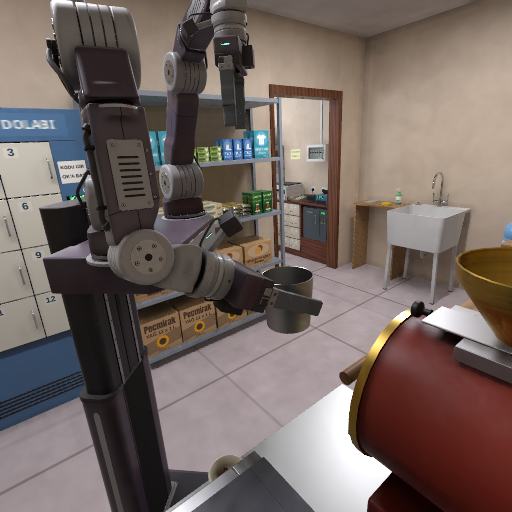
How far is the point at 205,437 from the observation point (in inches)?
71.81

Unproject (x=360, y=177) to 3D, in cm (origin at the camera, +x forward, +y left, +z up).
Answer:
(409.6, -131.6, 98.8)

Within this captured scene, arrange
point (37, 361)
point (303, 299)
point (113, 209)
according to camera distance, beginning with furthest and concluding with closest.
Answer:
point (37, 361) > point (303, 299) > point (113, 209)

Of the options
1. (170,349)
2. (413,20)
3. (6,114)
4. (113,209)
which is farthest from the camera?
(413,20)

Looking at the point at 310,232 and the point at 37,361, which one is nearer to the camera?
the point at 37,361

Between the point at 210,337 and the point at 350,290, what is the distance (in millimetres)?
1695

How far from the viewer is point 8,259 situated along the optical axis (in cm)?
176.0

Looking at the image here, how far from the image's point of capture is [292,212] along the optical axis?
4625 mm

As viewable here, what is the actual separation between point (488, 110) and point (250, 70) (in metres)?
2.158

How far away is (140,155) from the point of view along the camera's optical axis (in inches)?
14.40

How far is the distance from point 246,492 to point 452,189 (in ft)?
12.086

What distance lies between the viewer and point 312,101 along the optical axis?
4.406 meters

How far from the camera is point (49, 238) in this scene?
29.78 inches

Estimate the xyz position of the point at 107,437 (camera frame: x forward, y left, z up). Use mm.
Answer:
(921, 420, -514)

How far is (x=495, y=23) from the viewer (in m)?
2.744

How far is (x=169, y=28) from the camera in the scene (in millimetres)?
2354

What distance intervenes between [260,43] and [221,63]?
8.852ft

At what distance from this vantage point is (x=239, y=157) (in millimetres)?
2503

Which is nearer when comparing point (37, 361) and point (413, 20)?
point (37, 361)

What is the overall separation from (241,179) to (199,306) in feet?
4.057

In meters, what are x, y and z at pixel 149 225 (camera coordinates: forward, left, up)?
(0.374, 0.123, 0.035)

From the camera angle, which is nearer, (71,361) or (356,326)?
(71,361)

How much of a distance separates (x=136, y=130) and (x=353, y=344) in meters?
2.559
